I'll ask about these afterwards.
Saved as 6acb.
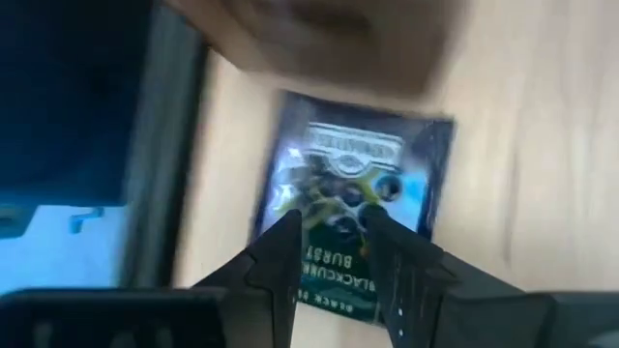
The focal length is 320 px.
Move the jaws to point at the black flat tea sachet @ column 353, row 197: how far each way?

right by 0.005 m, then up by 0.010 m

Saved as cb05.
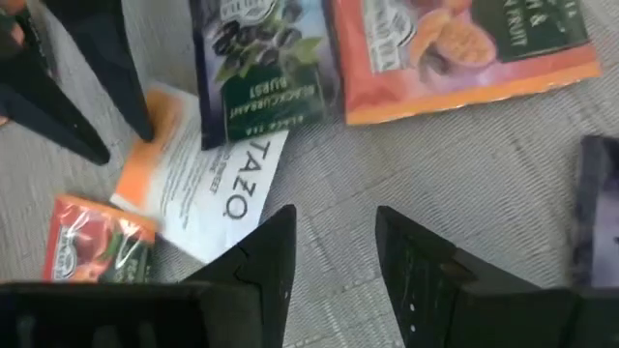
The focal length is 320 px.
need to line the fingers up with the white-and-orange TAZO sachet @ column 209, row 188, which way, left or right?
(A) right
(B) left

B

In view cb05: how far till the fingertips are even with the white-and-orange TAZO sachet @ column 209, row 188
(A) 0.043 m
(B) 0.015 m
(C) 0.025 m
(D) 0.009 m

C

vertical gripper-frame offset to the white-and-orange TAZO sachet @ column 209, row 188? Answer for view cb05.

up by 0.003 m

